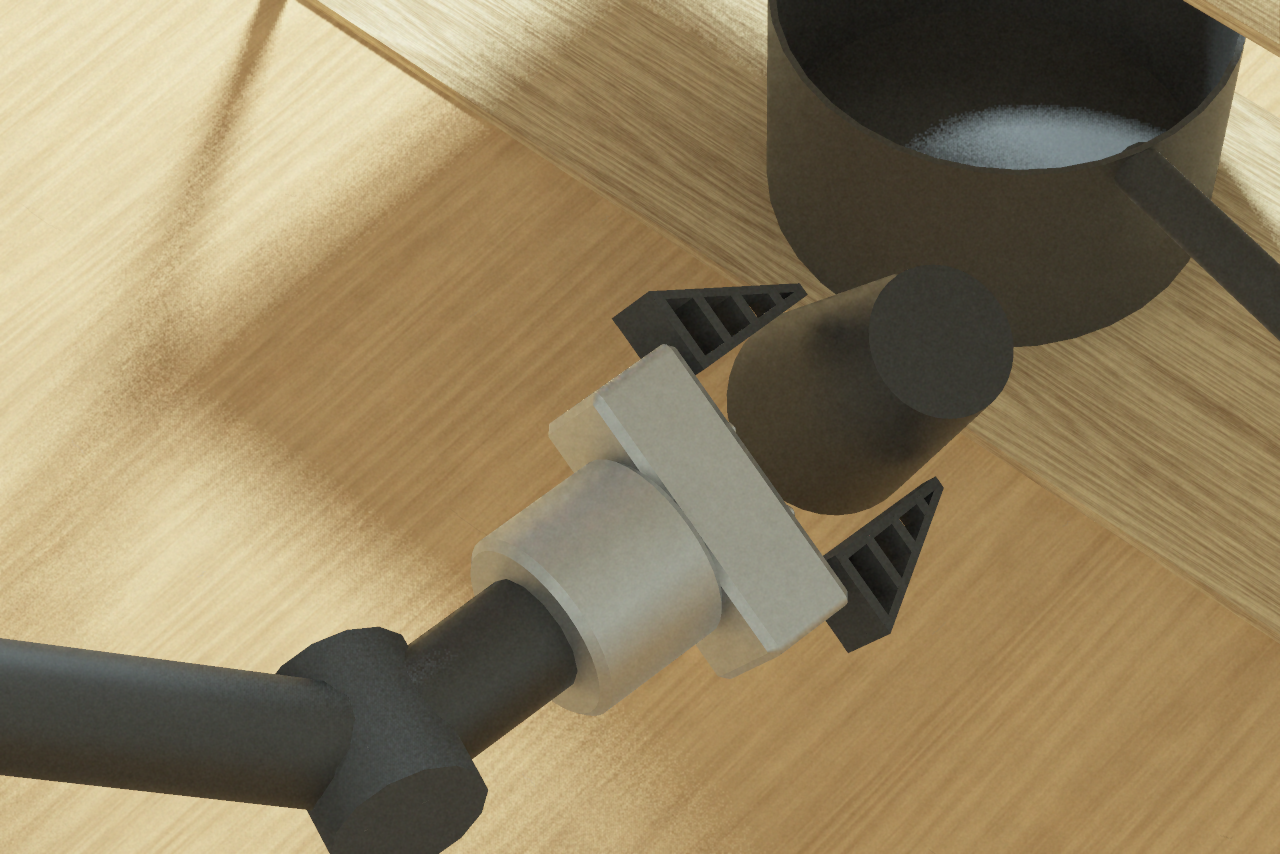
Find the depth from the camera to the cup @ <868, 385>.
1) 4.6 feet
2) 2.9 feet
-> 1
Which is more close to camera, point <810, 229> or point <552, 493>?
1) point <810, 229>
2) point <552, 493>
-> 2
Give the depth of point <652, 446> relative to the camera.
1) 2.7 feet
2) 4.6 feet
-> 2
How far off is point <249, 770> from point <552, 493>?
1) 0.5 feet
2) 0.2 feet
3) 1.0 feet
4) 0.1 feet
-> 1
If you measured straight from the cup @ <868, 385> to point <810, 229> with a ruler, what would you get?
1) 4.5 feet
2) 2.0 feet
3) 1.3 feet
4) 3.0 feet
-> 3
